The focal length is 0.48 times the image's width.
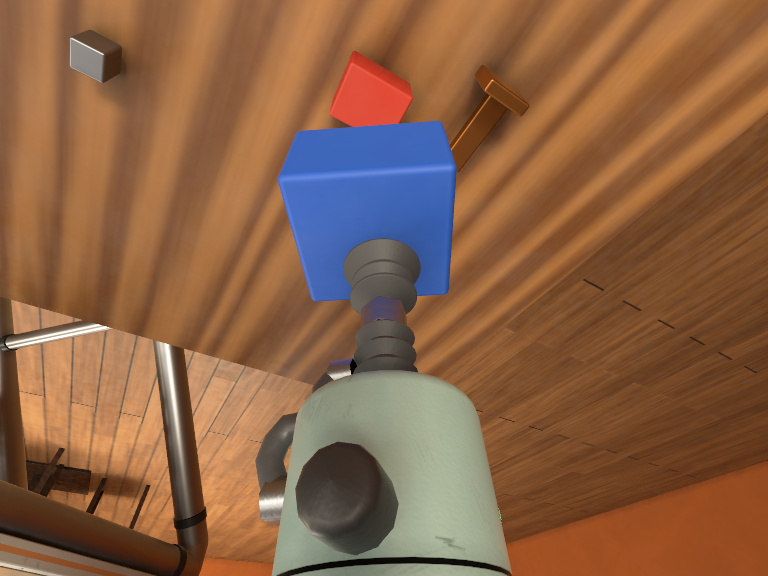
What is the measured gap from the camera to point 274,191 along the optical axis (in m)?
0.36

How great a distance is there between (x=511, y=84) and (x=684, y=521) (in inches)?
161.86

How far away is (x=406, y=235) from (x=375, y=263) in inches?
0.50

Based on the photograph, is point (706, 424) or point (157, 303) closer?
point (157, 303)

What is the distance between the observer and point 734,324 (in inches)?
65.79

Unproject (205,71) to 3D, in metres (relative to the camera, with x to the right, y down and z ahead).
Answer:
(-0.137, -0.166, 0.291)

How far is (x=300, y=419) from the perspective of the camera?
0.244ft

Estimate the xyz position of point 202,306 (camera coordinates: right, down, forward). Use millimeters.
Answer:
(-226, 23, 472)

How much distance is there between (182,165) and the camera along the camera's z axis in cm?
34.3

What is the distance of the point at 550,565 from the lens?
383.6 centimetres

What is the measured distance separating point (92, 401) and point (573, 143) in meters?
2.55

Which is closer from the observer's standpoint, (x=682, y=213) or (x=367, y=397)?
(x=367, y=397)

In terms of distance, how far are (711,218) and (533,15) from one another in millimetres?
1421

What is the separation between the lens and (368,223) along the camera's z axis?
4.32 inches

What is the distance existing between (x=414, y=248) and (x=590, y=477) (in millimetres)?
3562

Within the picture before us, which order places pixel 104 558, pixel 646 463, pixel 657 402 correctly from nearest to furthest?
pixel 104 558 < pixel 657 402 < pixel 646 463

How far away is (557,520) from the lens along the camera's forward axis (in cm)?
374.1

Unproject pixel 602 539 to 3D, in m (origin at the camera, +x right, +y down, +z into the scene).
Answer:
(2.018, 2.323, 3.507)

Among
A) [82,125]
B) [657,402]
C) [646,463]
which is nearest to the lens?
[82,125]

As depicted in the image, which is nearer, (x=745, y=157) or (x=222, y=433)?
(x=745, y=157)

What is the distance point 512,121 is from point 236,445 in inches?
104.41

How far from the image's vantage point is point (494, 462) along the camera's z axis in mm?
2709

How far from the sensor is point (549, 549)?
3904mm
